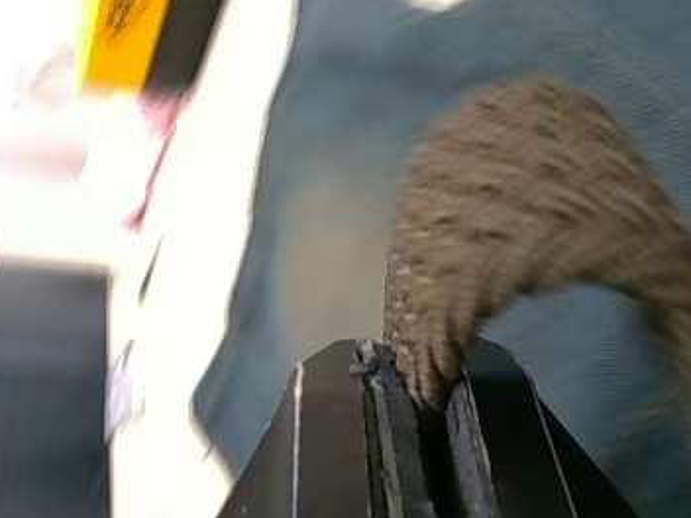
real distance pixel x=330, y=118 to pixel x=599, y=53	16 cm
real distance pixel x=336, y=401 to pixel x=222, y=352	37 cm
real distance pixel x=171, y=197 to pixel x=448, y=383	60 cm
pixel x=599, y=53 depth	16 cm
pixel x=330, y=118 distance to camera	31 cm
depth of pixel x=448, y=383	7 cm
